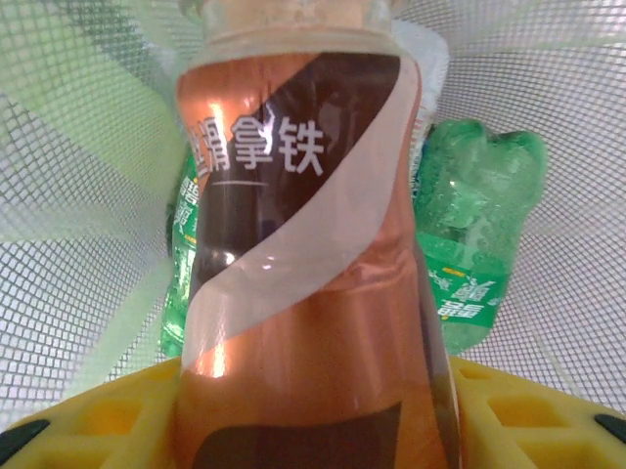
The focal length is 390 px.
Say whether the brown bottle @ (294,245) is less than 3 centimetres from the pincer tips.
no
